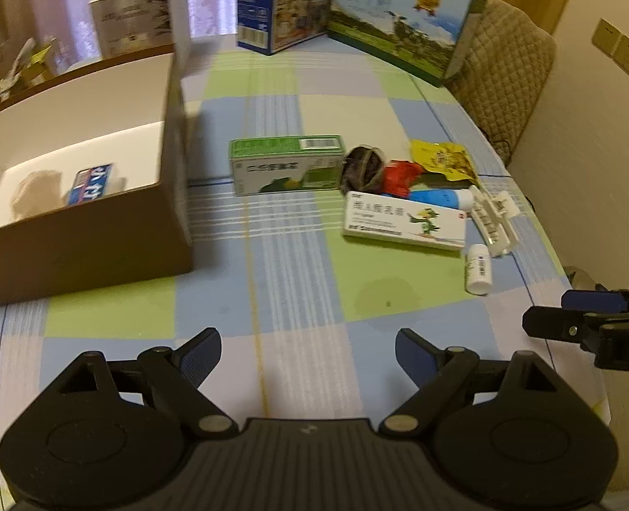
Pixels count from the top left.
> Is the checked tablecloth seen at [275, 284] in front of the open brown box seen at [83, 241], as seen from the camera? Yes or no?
no
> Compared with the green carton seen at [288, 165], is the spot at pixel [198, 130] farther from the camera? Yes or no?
yes
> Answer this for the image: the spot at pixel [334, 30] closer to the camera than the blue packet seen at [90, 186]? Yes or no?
no
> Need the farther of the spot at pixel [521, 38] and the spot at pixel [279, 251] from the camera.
the spot at pixel [521, 38]
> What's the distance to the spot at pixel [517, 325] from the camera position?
Close to 0.274 metres.
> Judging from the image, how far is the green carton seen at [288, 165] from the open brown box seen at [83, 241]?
Straight line: 0.196 metres.
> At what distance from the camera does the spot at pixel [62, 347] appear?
0.211 metres from the camera.
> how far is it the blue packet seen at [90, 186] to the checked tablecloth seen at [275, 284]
The distance is about 0.222 metres.
